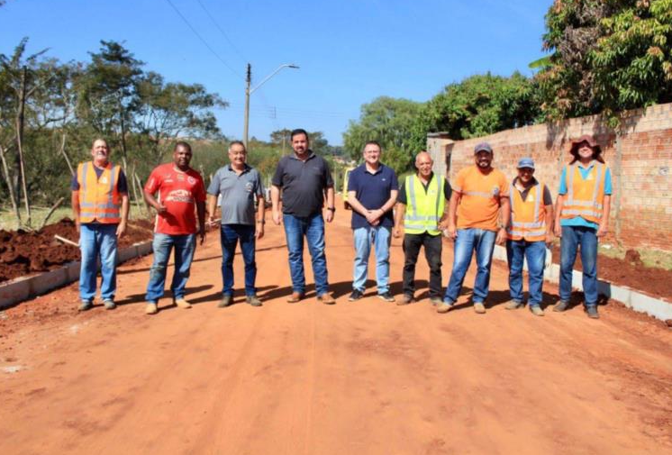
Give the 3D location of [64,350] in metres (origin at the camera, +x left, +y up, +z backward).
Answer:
(2.37, -1.08, -4.92)

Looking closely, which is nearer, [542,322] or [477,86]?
[542,322]

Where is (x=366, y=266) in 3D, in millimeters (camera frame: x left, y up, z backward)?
(-360, -463, -6762)

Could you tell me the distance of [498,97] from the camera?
2175cm

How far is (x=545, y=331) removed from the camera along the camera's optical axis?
224 inches

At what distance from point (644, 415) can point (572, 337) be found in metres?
1.84

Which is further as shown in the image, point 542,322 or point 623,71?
point 623,71

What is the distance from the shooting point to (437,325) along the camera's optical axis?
5765 mm

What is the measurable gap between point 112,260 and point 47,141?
18507mm

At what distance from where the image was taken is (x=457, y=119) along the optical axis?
24.0m

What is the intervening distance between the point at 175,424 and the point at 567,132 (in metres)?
12.4

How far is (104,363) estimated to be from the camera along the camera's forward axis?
4571mm

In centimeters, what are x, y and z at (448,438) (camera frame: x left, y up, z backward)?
(-65, -123, -330)

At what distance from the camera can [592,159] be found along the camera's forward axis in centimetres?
639

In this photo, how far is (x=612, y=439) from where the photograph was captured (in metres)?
3.35

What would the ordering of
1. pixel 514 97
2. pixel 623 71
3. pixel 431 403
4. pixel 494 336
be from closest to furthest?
1. pixel 431 403
2. pixel 494 336
3. pixel 623 71
4. pixel 514 97

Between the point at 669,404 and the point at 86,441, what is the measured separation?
12.4ft

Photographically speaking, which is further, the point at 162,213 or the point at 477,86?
the point at 477,86

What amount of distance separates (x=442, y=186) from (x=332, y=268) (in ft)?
11.0

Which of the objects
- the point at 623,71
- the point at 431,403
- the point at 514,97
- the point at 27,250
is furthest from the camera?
the point at 514,97

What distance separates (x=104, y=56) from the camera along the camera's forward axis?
27.3 metres

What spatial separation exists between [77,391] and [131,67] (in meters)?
27.6

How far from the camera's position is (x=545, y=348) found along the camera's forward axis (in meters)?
5.10
